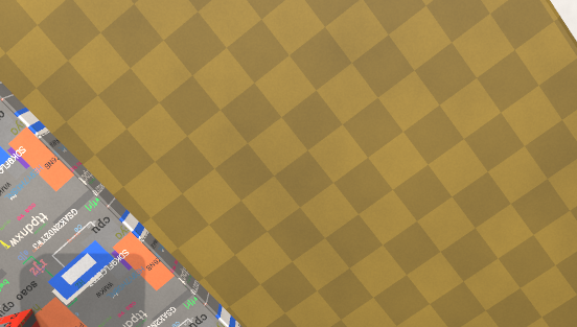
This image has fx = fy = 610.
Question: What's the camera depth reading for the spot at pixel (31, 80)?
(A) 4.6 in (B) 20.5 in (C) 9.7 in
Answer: C

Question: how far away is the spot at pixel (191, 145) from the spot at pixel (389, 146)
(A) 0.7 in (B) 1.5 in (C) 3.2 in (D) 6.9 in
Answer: C

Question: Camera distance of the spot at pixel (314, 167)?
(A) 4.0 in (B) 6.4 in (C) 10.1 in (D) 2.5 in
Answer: C

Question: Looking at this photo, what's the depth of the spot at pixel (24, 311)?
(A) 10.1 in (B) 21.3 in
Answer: A

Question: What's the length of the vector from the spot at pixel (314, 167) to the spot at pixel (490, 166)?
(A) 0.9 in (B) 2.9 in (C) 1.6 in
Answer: B

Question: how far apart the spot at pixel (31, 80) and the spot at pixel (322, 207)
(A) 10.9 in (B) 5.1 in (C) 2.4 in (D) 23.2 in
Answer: B

